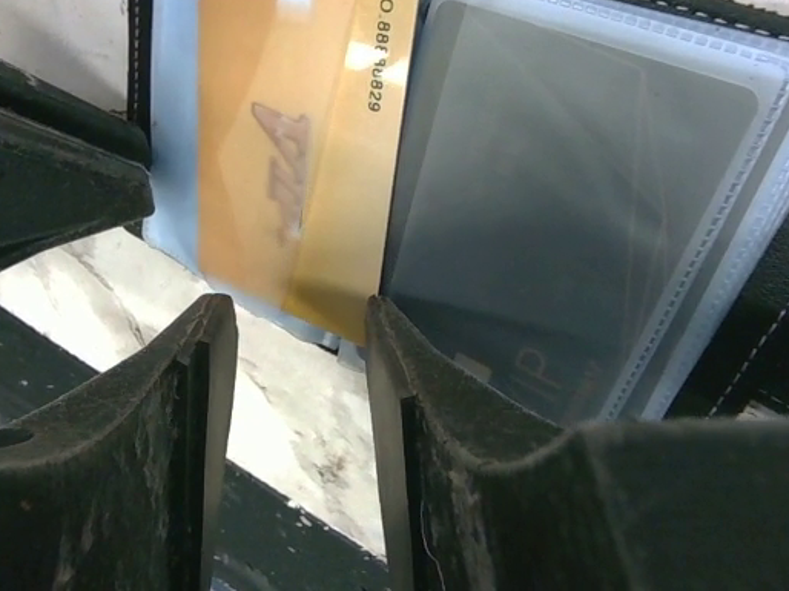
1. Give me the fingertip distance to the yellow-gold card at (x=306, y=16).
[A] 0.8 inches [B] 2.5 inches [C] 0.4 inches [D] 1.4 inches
B
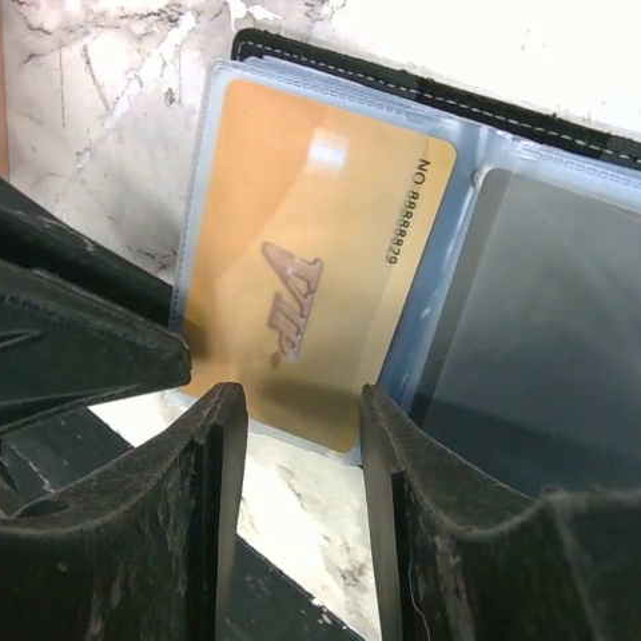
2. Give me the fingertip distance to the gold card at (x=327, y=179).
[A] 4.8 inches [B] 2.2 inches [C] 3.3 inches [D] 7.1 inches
B
